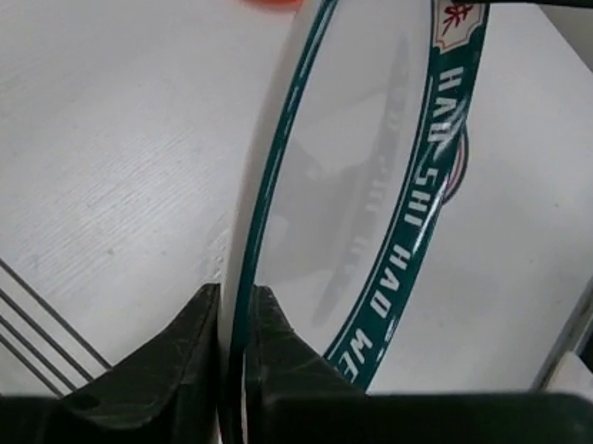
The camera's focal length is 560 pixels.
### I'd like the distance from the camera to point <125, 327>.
15.7 in

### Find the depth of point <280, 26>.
21.7 in

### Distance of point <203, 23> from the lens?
20.1 in

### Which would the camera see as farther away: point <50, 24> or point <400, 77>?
point <50, 24>

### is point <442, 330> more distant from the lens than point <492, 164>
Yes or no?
no

